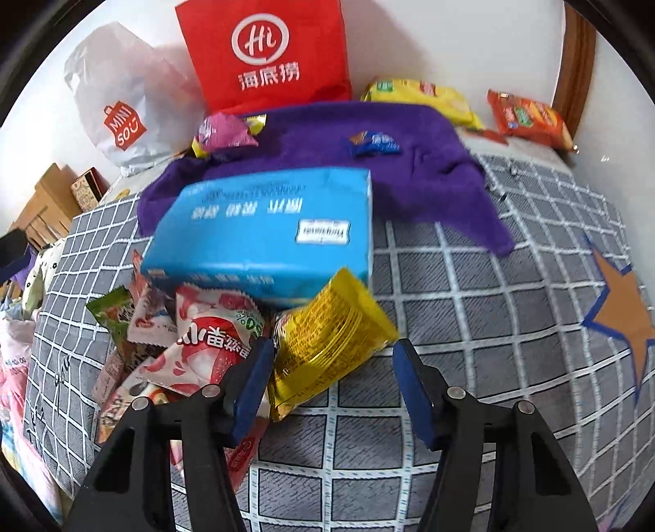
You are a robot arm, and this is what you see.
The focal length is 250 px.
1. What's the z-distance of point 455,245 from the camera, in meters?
About 0.182 m from the camera.
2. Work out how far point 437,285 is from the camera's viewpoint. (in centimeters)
Depth: 16.7 cm.
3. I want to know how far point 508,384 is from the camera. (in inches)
Approximately 4.8 in.
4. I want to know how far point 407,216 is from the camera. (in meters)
It's 0.195 m away.
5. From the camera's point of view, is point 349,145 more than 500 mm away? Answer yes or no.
no
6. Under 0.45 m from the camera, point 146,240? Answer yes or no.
yes
